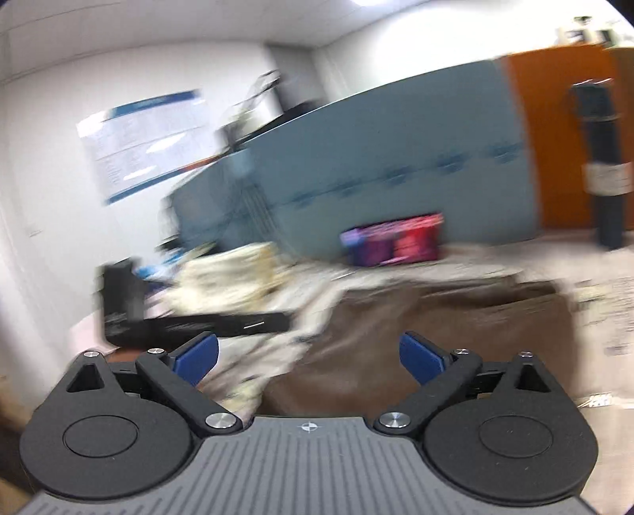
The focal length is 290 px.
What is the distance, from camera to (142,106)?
2.118 metres

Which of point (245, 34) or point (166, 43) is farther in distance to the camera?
point (245, 34)

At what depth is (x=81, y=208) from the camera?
1.786m

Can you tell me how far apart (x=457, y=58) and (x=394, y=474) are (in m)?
4.087

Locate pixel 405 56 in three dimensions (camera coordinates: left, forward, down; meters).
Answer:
(-1.212, 3.009, -2.714)

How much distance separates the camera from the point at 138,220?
7.214ft

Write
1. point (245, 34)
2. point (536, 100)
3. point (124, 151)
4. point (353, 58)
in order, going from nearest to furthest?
point (536, 100), point (124, 151), point (245, 34), point (353, 58)

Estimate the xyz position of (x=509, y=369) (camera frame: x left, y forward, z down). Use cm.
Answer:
(-6.1, 7.2, 3.2)

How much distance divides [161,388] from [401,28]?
4.297m

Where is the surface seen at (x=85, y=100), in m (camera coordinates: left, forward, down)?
(1.934, 1.659, -1.405)

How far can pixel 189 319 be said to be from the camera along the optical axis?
0.769ft

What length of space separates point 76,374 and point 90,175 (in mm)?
2579

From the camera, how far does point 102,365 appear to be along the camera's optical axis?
70 millimetres

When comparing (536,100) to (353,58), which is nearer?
(536,100)

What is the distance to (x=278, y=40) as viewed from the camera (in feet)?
11.087

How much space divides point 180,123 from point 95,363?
3.041 metres

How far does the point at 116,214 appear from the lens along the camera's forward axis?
2.037 m

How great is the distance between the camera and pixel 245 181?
1.795 ft

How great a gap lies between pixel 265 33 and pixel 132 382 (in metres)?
4.373

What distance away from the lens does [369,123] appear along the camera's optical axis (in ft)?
1.290

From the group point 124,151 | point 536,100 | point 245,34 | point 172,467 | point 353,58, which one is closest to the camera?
point 172,467

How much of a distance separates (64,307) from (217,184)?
6.761 ft

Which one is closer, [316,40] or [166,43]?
[166,43]
